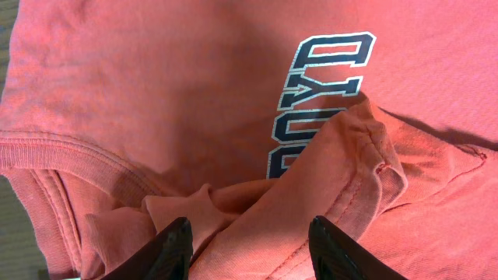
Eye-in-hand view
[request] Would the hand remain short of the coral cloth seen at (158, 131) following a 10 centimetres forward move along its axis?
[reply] no
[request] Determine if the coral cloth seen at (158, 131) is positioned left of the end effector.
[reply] yes
